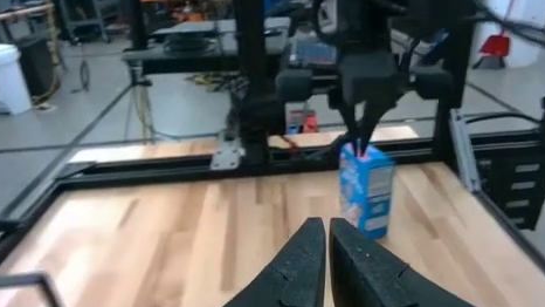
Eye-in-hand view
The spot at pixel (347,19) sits 14.9 in from the camera.
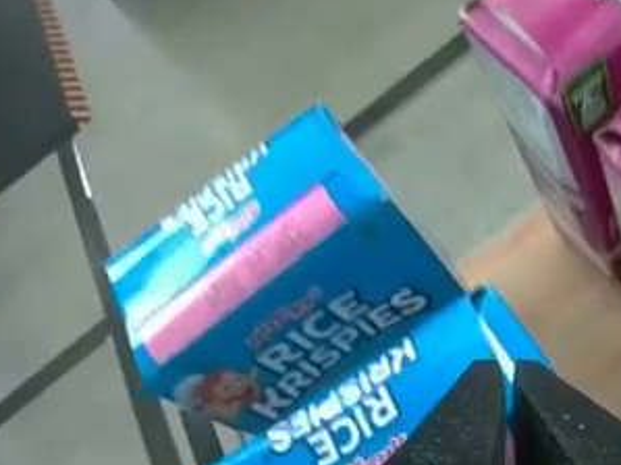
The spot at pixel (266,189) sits 6.5 in from the camera.
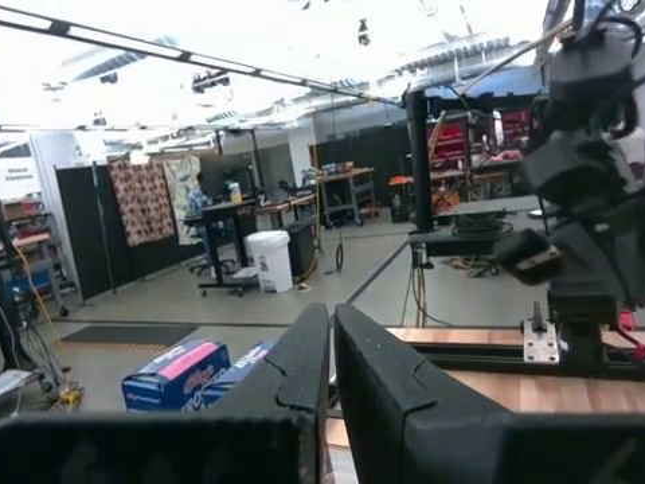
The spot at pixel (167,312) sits 167.1 in from the camera.
